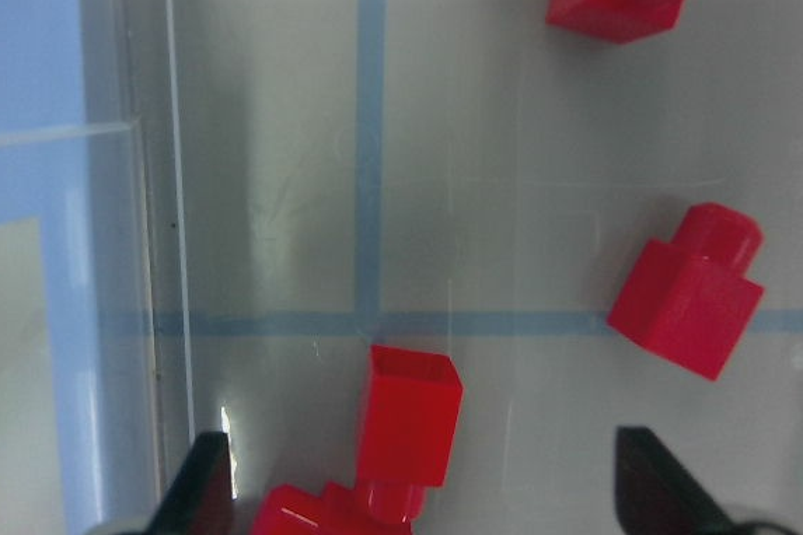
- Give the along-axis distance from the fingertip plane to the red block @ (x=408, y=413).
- 8.8 centimetres.
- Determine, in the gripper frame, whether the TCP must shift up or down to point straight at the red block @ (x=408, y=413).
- Down.
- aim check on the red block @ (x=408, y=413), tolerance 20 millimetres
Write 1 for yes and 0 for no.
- 0
